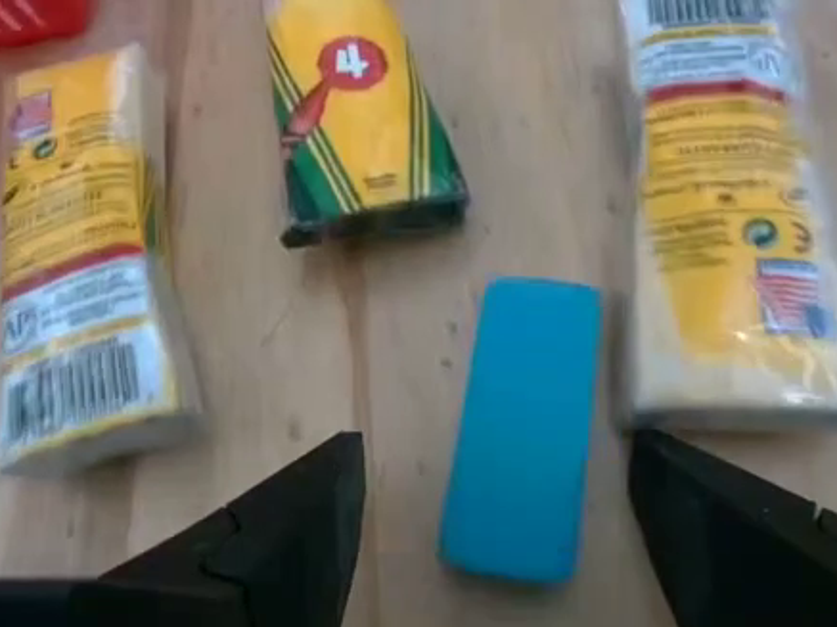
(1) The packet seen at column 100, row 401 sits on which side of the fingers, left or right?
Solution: left
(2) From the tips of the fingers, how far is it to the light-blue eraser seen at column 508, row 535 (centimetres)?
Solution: 1.5 cm
